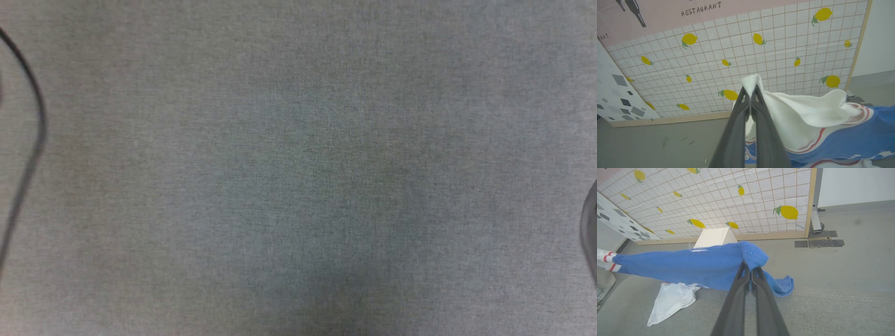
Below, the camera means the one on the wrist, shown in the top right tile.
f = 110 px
Relative to the camera, the lemon-patterned grid panel at (760,58) sits at a depth of fifty-seven centimetres.
The depth of the surface at (824,56) is fifty-five centimetres.
Taking depth into account, the lemon-patterned grid panel at (760,58) and the surface at (824,56) are thirty-two centimetres apart.
Looking at the surface at (867,85) and the surface at (727,25), the one further back is the surface at (867,85).
Looking through the camera, the surface at (811,10) is about forty-six centimetres away.
The depth of the surface at (853,11) is forty-five centimetres.
From the look of it, the surface at (752,14) is forty-seven centimetres from the camera.
distance from the surface at (853,11) to the surface at (633,35) is roughly ninety-nine centimetres
